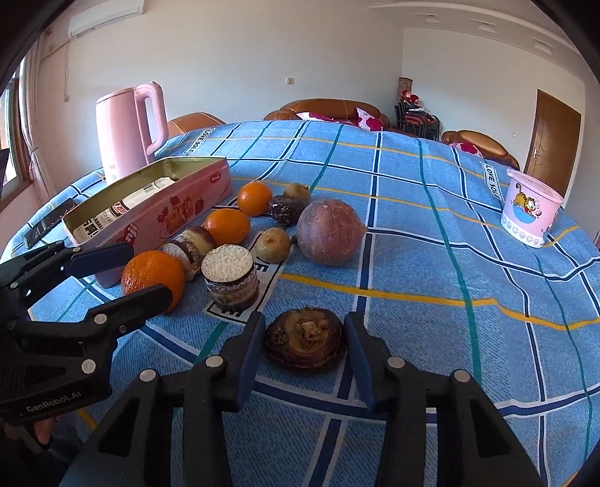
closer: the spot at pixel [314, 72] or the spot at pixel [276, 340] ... The spot at pixel [276, 340].
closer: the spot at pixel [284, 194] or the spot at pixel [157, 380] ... The spot at pixel [157, 380].
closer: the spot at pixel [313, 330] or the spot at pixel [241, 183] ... The spot at pixel [313, 330].
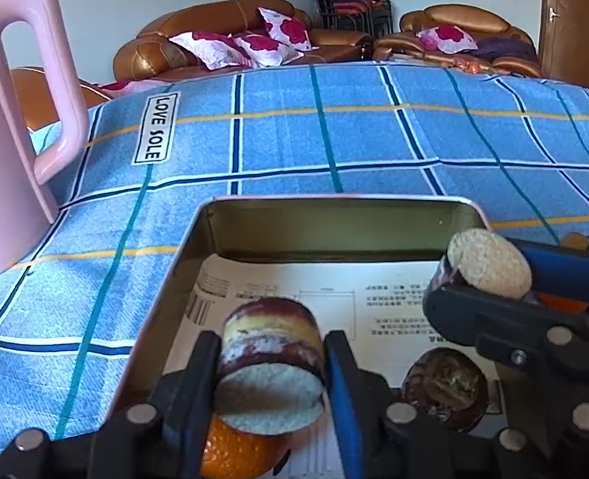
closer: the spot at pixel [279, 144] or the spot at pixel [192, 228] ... The spot at pixel [192, 228].
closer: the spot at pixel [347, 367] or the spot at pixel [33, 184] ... The spot at pixel [347, 367].
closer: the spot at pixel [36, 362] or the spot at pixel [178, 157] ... The spot at pixel [36, 362].
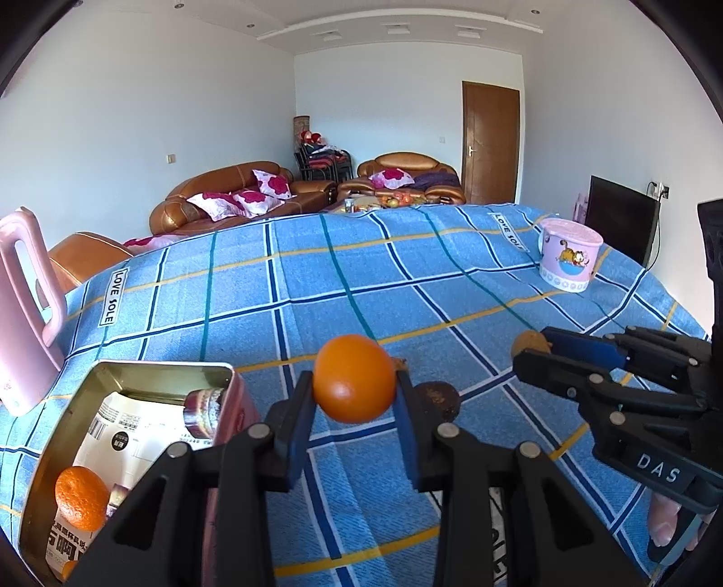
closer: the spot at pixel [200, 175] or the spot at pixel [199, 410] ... The spot at pixel [199, 410].
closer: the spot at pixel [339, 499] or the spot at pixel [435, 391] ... The spot at pixel [339, 499].
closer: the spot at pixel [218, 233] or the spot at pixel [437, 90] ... The spot at pixel [218, 233].
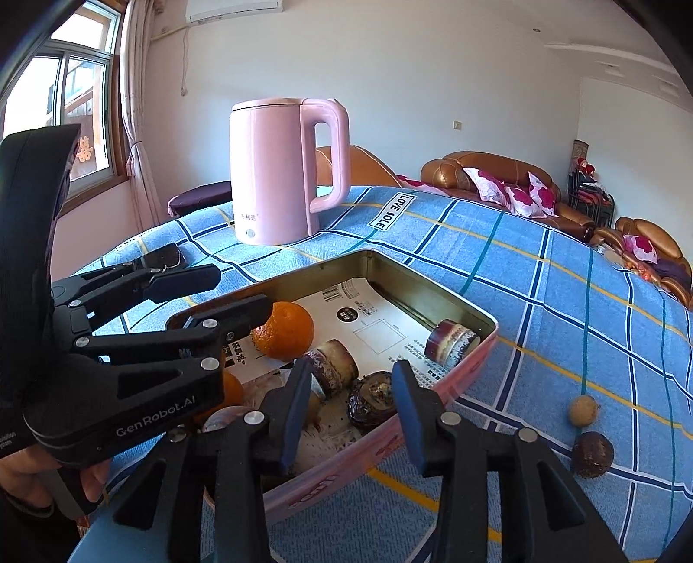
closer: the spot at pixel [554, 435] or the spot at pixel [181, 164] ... The spot at pixel [554, 435].
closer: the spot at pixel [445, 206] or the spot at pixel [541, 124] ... The spot at pixel [445, 206].
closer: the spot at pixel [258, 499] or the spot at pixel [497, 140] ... The spot at pixel [258, 499].
